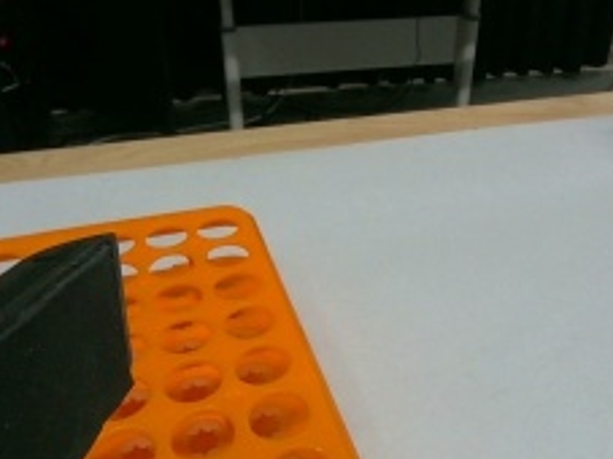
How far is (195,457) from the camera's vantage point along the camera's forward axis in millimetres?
169

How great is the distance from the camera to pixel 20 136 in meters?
1.589

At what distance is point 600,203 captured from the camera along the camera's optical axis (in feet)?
1.238

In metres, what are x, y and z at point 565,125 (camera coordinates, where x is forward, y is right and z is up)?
(0.494, 0.227, 0.091)

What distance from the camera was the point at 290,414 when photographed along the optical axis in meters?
0.182

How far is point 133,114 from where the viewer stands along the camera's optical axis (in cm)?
179.0

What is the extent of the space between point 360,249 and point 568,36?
8.220 feet

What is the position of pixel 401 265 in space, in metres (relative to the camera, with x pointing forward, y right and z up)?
(0.324, 0.053, -0.020)

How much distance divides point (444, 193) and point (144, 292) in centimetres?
23.1

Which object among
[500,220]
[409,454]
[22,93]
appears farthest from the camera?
[22,93]

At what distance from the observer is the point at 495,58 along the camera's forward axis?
7.845 ft

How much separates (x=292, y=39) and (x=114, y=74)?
52.2cm

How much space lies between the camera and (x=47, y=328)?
0.236 ft

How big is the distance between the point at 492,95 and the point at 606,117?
1.905 metres

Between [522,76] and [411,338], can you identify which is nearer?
[411,338]

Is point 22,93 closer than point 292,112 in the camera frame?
Yes

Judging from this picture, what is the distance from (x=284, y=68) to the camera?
5.897ft

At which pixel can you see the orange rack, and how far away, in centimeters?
(203, 384), 19.5 centimeters
